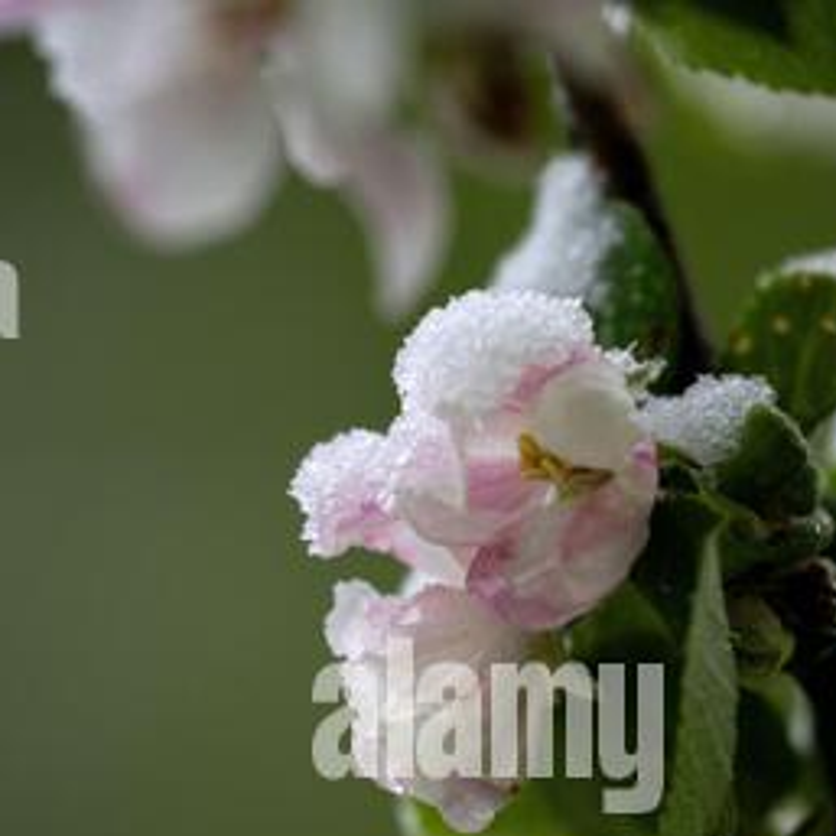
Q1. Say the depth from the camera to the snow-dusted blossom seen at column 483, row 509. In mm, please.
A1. I'd say 323 mm.

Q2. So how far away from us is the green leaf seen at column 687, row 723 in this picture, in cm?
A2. Roughly 32.2 cm.

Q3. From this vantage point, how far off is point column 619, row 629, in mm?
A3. Maybe 337 mm.

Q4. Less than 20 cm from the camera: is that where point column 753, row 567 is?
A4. nope

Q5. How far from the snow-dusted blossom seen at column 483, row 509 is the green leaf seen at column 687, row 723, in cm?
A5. Best guess: 2.1 cm.

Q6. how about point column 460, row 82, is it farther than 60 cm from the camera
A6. nope

